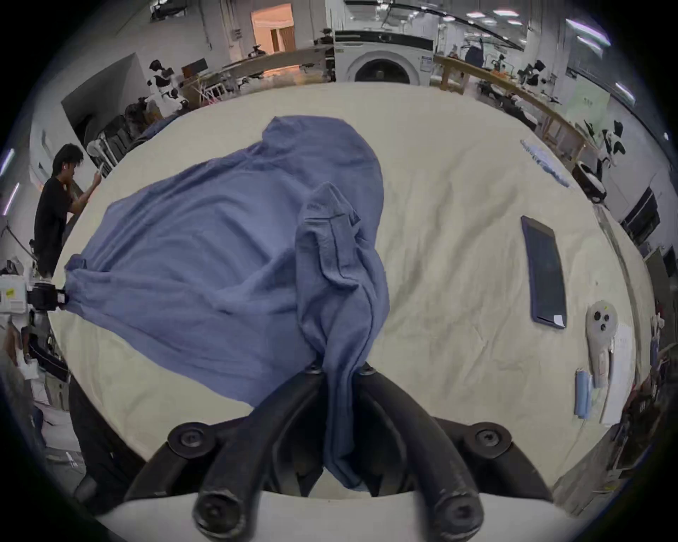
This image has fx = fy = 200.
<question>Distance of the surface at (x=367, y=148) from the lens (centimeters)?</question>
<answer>25.3 centimeters</answer>
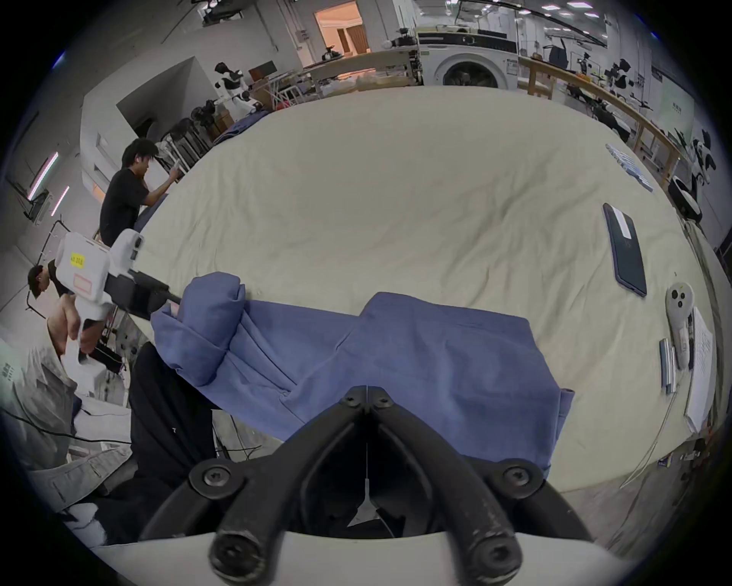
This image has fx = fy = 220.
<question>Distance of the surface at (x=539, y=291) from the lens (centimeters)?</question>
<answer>18.6 centimeters</answer>
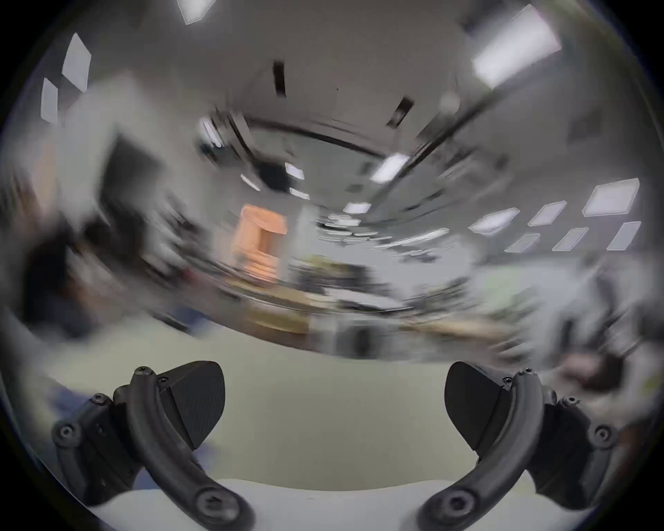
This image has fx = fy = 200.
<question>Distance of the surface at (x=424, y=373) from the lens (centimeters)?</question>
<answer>108.9 centimeters</answer>
